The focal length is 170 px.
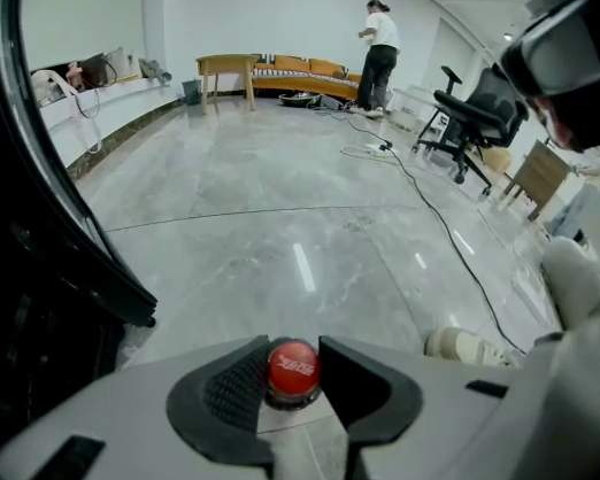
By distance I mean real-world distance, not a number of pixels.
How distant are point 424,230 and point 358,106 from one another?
2.96m

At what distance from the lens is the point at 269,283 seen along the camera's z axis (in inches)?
11.72

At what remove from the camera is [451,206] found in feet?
2.09

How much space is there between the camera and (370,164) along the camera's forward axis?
74.5 cm

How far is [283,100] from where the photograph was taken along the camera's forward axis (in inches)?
62.07

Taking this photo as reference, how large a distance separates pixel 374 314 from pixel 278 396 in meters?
0.25

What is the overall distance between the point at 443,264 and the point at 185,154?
99.6 cm

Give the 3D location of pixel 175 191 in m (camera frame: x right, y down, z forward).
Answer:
(-0.370, -0.152, 0.443)

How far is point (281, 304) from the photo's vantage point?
274 millimetres

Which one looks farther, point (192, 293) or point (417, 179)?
point (417, 179)

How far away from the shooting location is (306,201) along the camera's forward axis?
1.551ft

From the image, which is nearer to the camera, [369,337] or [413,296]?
[369,337]

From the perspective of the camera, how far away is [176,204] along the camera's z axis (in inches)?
15.89

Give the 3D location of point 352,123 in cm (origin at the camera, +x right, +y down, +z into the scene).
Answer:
(47.6, -106.4, 139.9)

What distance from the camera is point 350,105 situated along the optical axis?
240.4cm

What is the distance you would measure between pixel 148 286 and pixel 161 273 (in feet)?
0.11

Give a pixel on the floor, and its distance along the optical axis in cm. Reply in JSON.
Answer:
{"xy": [272, 246], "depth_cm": 35.3}

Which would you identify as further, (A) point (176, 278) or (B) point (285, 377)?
(A) point (176, 278)

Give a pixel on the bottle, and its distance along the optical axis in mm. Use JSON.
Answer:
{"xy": [294, 373], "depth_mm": 89}
